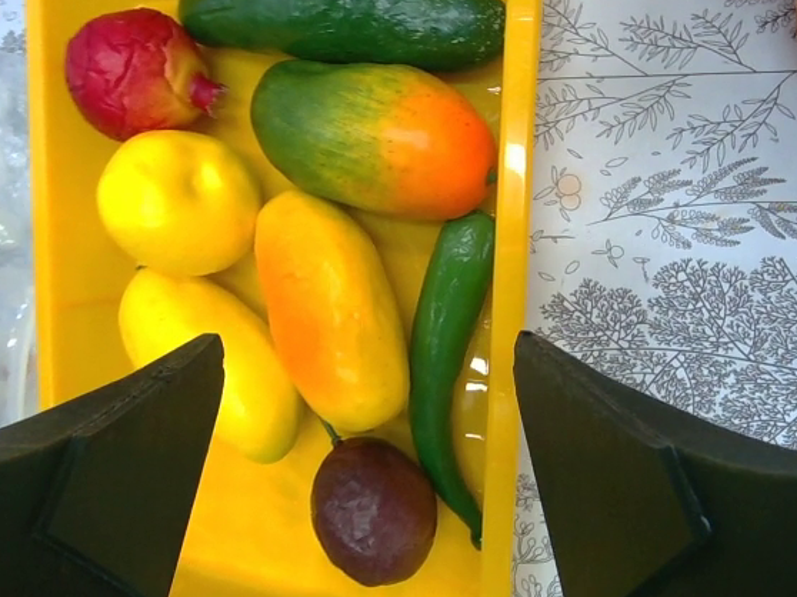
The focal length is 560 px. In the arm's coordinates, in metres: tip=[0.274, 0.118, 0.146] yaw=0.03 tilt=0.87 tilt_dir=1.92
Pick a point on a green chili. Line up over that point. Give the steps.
Green chili: pixel (444, 326)
Spot straight below the gripper: (453, 304)
Gap right in the image ≈ -0.004 m
Gap up in the image ≈ -0.009 m
Image right, in the arm's axes = (cos(yaw), sin(yaw)) = (cos(0.03), sin(0.03)) = (1.000, 0.030)
Image up, in the arm's axes = (-sin(yaw), cos(yaw)) = (-0.030, 1.000)
Move = gap right · image right + gap up · image up = -0.004 · (1.000, 0.030) + (-0.009) · (-0.030, 1.000) = (-0.004, -0.009) m
Target = tip + move = (0.274, 0.118) + (-0.004, -0.009) = (0.270, 0.109) m
Length of the move = √((-0.004)² + (-0.009)²) = 0.010 m
Already lined up (within 0.02 m)? 0.010 < 0.02, so yes
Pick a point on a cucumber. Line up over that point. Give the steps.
Cucumber: pixel (346, 10)
Spot straight below the gripper: (453, 304)
Gap right in the image ≈ -0.043 m
Gap up in the image ≈ 0.125 m
Image right, in the arm's axes = (cos(yaw), sin(yaw)) = (cos(0.03), sin(0.03)) = (1.000, 0.030)
Image up, in the arm's axes = (-sin(yaw), cos(yaw)) = (-0.030, 1.000)
Move = gap right · image right + gap up · image up = -0.043 · (1.000, 0.030) + 0.125 · (-0.030, 1.000) = (-0.047, 0.124) m
Target = tip + move = (0.274, 0.118) + (-0.047, 0.124) = (0.227, 0.242) m
Length of the move = √((-0.047)² + 0.124²) = 0.133 m
Already lined up (within 0.02 m)? 0.133 ≥ 0.02, so no
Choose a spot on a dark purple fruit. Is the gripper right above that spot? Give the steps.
Dark purple fruit: pixel (373, 510)
Spot straight below the gripper: (453, 304)
Gap right in the image ≈ -0.031 m
Gap up in the image ≈ -0.089 m
Image right, in the arm's axes = (cos(yaw), sin(yaw)) = (cos(0.03), sin(0.03)) = (1.000, 0.030)
Image up, in the arm's axes = (-sin(yaw), cos(yaw)) = (-0.030, 1.000)
Move = gap right · image right + gap up · image up = -0.031 · (1.000, 0.030) + (-0.089) · (-0.030, 1.000) = (-0.028, -0.090) m
Target = tip + move = (0.274, 0.118) + (-0.028, -0.090) = (0.246, 0.028) m
Length of the move = √((-0.028)² + (-0.090)²) = 0.094 m
Lined up (within 0.02 m)? 0.094 ≥ 0.02, so no
